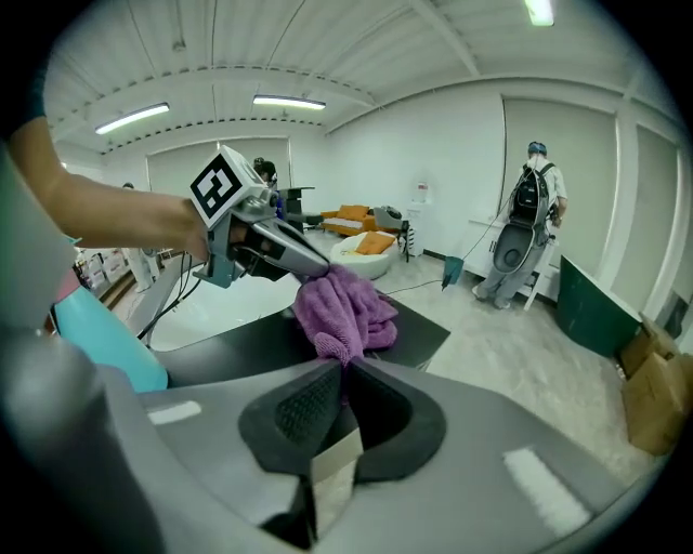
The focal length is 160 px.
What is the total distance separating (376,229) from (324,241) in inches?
47.13

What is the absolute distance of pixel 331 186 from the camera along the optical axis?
427.4cm

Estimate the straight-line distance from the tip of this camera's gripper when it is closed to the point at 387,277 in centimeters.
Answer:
203.0

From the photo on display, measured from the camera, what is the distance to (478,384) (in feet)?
2.433

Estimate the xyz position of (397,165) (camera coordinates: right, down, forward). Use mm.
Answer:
(993, -2057, 2615)

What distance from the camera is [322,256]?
217 millimetres

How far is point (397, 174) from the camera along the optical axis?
269.7 centimetres

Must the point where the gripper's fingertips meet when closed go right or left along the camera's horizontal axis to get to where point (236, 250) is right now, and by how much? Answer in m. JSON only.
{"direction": "left", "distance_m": 0.124}

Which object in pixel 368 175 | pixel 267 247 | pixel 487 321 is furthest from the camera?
pixel 368 175

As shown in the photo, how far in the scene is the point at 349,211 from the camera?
3920 millimetres

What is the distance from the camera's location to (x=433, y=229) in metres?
2.547

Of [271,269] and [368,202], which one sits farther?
[368,202]

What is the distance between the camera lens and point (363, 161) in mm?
3172

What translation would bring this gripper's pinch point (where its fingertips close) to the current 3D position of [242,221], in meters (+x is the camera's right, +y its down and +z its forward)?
(-0.103, -0.112, 0.048)

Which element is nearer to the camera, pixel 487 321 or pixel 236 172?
pixel 236 172

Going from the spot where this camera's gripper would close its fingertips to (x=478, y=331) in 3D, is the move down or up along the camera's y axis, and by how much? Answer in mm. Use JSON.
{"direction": "down", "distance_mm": 422}

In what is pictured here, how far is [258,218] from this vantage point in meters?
0.173

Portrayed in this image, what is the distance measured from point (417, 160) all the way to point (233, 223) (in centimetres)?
318.1

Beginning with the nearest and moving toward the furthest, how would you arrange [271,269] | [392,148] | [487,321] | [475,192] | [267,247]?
[267,247]
[271,269]
[487,321]
[475,192]
[392,148]

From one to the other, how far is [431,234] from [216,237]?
9.981ft

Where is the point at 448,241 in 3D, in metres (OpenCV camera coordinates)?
(1.720, -0.562, 2.401)

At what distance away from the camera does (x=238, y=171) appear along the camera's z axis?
0.426 feet

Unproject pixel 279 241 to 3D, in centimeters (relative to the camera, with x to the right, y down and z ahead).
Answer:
(-7.2, -3.8, 17.4)

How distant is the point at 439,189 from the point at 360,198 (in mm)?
1886

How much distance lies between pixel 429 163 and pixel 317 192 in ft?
10.025

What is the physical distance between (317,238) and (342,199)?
1314 mm

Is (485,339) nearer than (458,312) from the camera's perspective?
Yes
